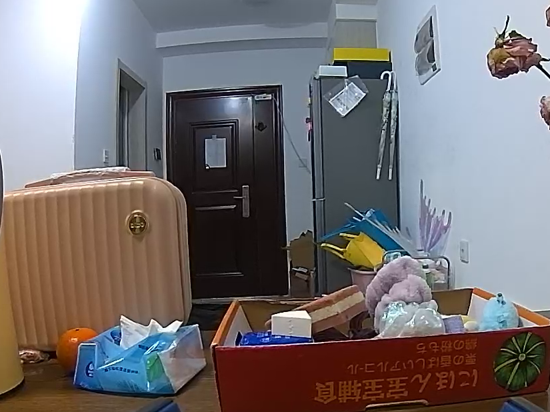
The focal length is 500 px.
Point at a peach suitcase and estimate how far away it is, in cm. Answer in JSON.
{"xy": [98, 255], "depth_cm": 59.4}
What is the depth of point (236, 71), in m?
4.496
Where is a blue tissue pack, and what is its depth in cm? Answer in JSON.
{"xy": [141, 359], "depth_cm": 49.3}
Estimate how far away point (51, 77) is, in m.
2.397
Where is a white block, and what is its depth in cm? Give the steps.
Position in the image: (293, 324)
Edge pixels: (269, 321), (311, 324)
Size in the image = sqrt((311 - 269)^2 + (324 - 321)^2) = 42 px
Physical size ≈ 4.4 cm
Distance from the camera = focal length * physical size / size in the image = 500 * 4.4 / 42 = 52.4 cm
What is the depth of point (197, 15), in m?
3.887
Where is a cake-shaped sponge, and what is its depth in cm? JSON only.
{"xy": [338, 309], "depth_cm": 52.9}
